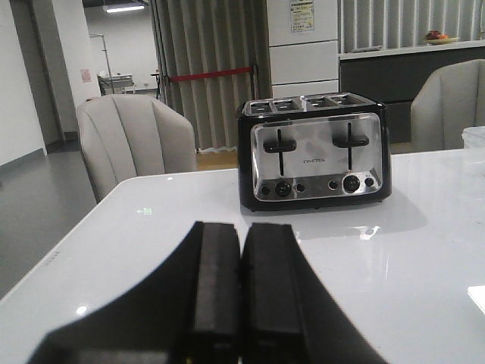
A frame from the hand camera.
Query: i wonder if the toaster located at (314, 151) is wider than 13in
Answer yes or no.
Result: No
